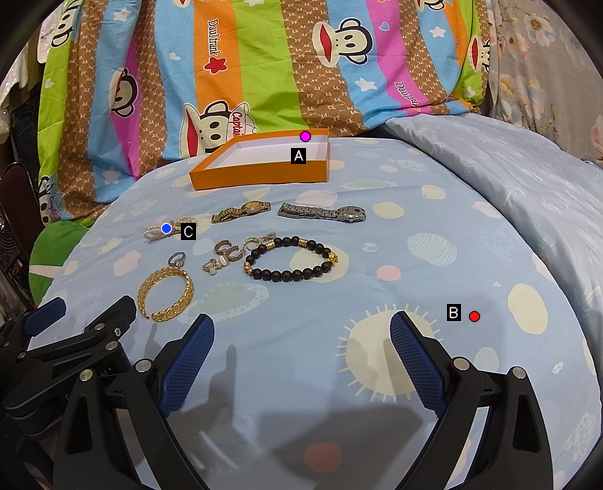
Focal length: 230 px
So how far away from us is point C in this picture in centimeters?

24.7cm

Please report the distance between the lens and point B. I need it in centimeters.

13.5cm

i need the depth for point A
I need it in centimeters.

45.0cm

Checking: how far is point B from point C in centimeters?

32.2cm

